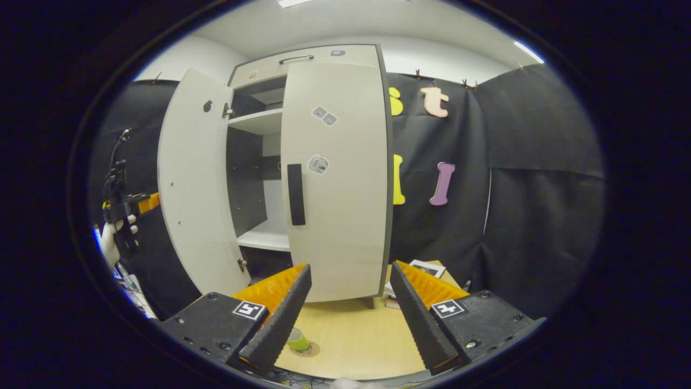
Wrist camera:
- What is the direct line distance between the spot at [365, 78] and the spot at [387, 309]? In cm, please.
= 87.5
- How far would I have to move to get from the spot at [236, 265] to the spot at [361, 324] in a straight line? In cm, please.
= 50.0
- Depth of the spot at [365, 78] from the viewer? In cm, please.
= 36.0
